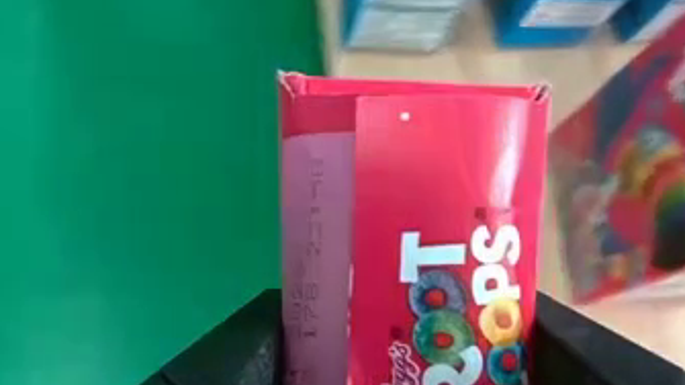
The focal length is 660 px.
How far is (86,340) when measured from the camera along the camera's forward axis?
26.6 cm

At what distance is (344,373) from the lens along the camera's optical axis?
8.5 centimetres

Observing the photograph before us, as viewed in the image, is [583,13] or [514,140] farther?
[583,13]

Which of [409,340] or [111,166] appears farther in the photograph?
[111,166]

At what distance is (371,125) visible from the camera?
86 mm

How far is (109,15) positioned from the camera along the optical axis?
0.314m

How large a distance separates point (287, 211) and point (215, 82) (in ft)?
0.757

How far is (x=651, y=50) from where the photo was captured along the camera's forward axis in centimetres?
21.1

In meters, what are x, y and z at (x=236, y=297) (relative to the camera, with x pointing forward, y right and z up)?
(0.281, -0.045, -0.045)

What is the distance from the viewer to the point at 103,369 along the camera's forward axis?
0.263 metres

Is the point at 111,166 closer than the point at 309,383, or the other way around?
the point at 309,383

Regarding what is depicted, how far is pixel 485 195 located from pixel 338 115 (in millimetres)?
22

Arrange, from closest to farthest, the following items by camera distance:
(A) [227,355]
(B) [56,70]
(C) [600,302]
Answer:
(A) [227,355] < (C) [600,302] < (B) [56,70]

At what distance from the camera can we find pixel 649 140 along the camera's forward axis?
0.212 meters

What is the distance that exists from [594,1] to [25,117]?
24.2 centimetres

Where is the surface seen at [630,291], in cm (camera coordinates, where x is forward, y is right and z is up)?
(22.8, 10.0, -3.5)

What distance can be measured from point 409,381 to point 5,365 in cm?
22.8

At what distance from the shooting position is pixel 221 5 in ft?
1.066

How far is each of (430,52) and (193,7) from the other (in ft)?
0.390

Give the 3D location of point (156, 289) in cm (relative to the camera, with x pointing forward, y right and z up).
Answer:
(27.7, -7.8, -4.1)

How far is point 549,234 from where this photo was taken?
0.875ft

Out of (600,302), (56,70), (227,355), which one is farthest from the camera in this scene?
(56,70)

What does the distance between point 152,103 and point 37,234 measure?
0.075 metres
